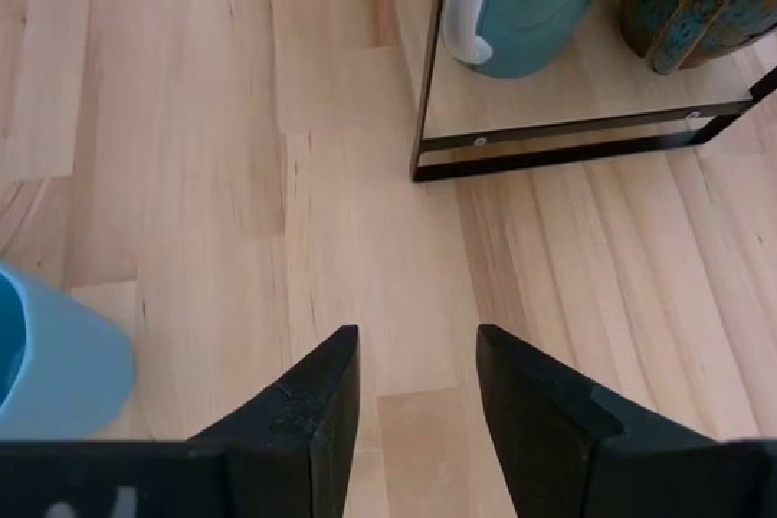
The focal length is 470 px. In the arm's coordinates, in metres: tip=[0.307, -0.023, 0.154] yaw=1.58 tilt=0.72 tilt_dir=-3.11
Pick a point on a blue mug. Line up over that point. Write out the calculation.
Blue mug: at (26, 357)
Spot straight below the gripper: (404, 399)
Error right in the picture ≈ -0.147 m
Error up in the picture ≈ 0.007 m
Picture right, in the arm's axes = (cos(yaw), sin(yaw)) = (cos(1.58), sin(1.58)) = (-0.009, 1.000)
Picture up, in the arm's axes = (-sin(yaw), cos(yaw)) = (-1.000, -0.009)
Move = error right × picture right + error up × picture up = -0.147 × (-0.009, 1.000) + 0.007 × (-1.000, -0.009) = (-0.006, -0.147) m
New position = tip + move = (0.307, -0.023) + (-0.006, -0.147) = (0.301, -0.170) m
Distance to move = √((-0.006)² + (-0.147)²) = 0.147 m
Lined up before the move (within 0.02 m)? 0.147 ≥ 0.02, so no
